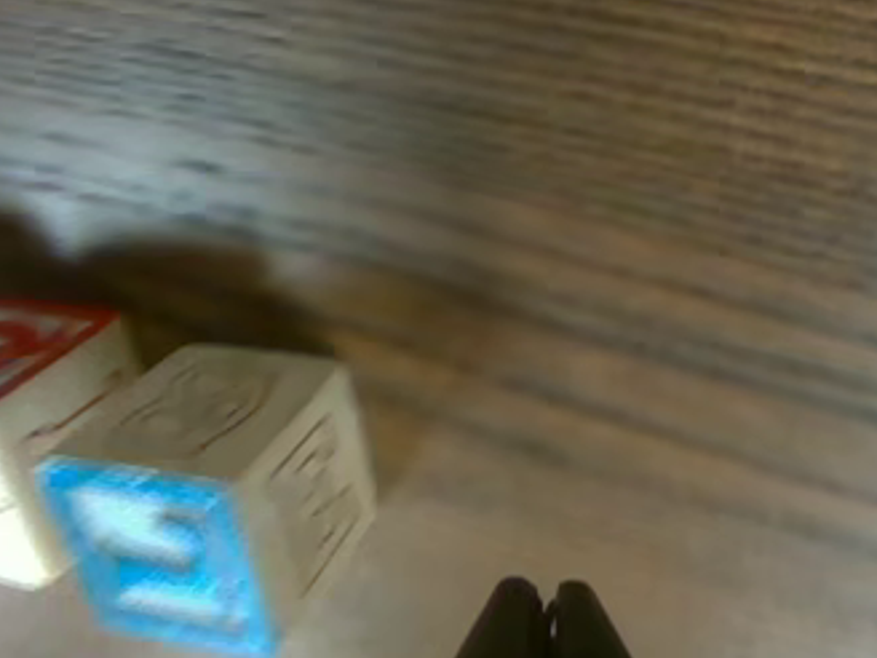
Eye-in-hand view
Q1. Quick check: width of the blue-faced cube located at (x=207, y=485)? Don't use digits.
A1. Two inches.

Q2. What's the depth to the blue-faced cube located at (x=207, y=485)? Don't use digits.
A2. Four inches.

